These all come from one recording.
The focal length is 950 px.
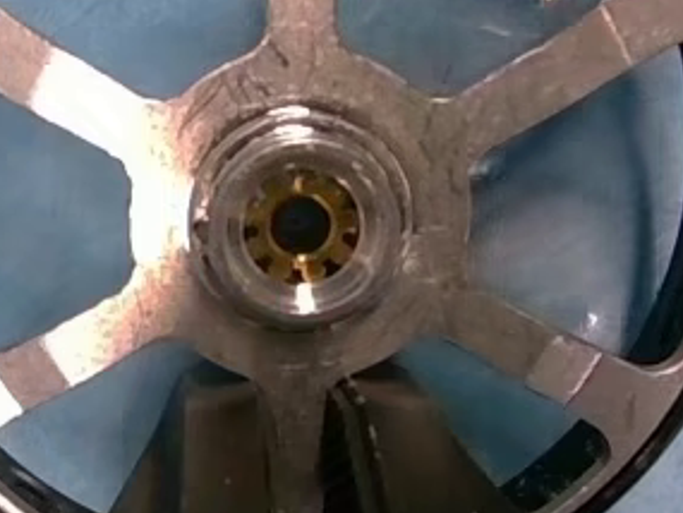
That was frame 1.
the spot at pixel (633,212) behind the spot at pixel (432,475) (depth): 3 centimetres
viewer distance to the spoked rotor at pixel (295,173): 9 centimetres
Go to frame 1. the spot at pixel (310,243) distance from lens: 9 centimetres
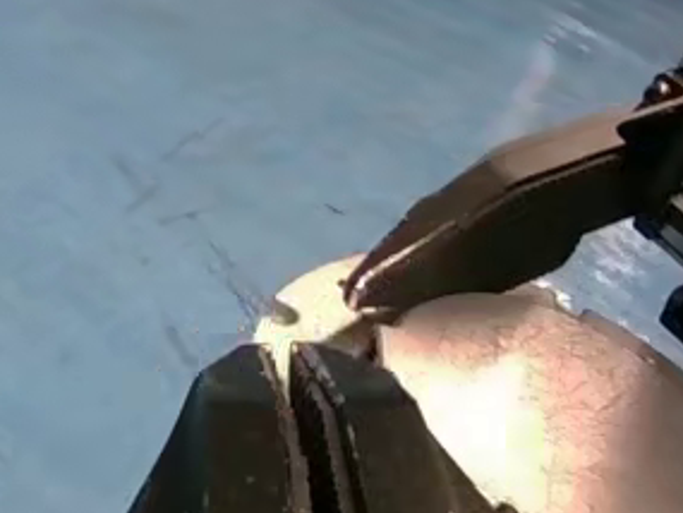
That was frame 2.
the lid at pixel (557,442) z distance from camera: 15 centimetres
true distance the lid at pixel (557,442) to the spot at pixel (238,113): 19 centimetres
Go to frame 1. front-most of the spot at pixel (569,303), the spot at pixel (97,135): the spot at pixel (97,135)
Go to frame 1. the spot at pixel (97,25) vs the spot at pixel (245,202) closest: the spot at pixel (245,202)
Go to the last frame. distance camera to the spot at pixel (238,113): 31 centimetres
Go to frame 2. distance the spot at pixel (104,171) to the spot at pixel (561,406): 14 centimetres
